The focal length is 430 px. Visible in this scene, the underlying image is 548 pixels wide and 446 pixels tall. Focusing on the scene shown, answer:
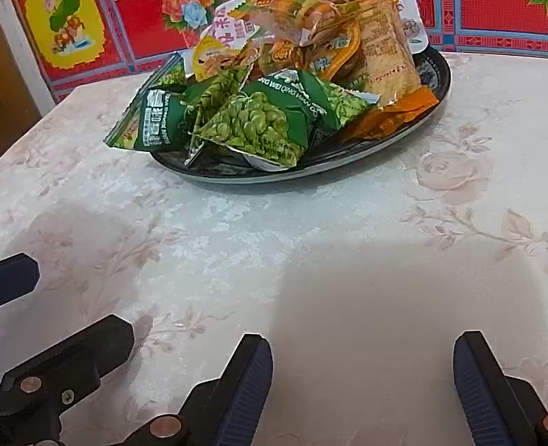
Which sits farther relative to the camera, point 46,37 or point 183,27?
point 46,37

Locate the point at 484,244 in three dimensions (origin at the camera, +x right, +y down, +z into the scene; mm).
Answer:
(77, 8, 143)

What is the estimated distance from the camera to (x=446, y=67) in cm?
20.6

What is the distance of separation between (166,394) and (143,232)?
0.09m

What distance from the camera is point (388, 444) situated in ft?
0.34

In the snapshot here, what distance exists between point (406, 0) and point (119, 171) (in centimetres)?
20.0

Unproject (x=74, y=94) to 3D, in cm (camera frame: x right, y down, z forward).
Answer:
(-21.2, -12.9, 39.5)

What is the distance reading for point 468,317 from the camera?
125 mm

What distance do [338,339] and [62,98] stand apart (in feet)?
1.53

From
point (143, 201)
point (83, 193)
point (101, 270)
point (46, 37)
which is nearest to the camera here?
point (101, 270)

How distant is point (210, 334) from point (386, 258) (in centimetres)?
7.0

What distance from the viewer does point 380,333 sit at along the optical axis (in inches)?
5.16

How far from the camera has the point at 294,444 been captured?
113 mm

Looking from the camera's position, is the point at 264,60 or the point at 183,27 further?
the point at 183,27

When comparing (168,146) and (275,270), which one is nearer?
(275,270)

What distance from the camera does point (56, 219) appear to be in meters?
0.24

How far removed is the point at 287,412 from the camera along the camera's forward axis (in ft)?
0.40

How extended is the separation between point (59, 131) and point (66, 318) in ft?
0.73

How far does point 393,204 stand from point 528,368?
0.287 feet

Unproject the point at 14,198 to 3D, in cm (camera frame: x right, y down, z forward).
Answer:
(-19.6, -1.8, 27.6)

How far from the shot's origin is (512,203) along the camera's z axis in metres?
0.15

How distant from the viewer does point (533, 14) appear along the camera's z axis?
8.90 inches

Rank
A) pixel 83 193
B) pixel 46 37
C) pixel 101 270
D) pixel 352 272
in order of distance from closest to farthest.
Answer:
pixel 352 272 → pixel 101 270 → pixel 83 193 → pixel 46 37
